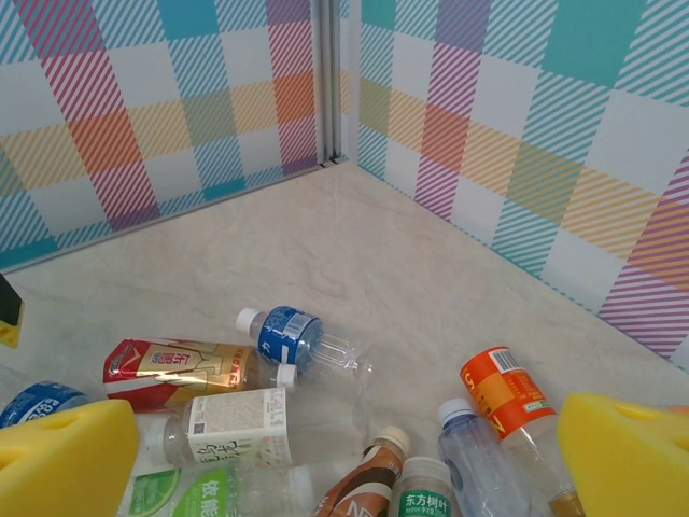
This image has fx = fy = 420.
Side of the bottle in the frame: right.
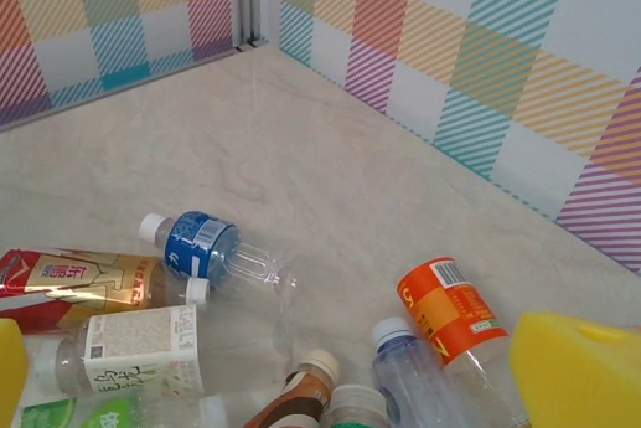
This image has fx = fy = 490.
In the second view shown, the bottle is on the right.
